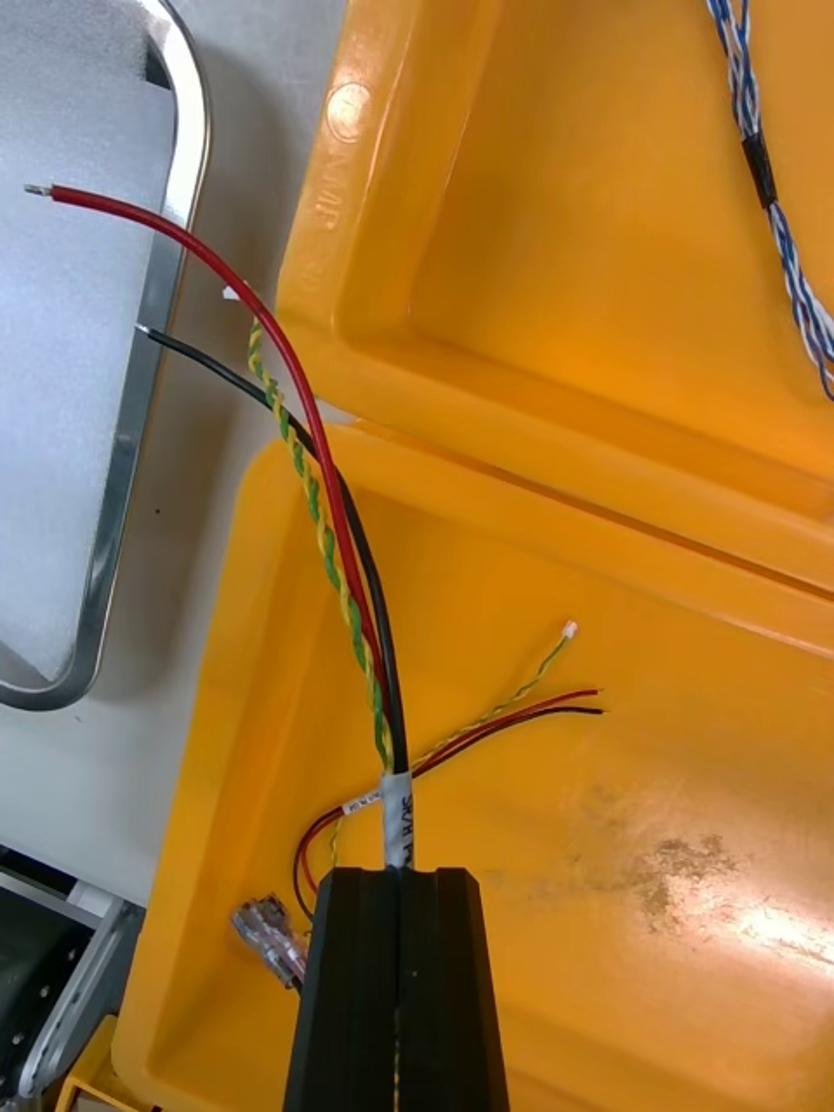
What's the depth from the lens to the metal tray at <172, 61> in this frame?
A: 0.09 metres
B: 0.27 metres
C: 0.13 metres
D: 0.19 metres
D

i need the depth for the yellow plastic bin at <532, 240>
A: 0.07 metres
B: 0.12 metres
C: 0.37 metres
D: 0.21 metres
D

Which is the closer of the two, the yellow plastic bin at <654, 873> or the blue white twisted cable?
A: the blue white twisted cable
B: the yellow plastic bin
A

